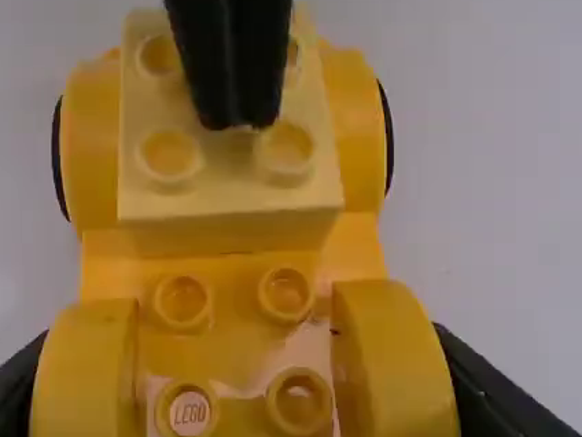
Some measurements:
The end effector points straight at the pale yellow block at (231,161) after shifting 0.2 centimetres to the left and 3.9 centimetres up.
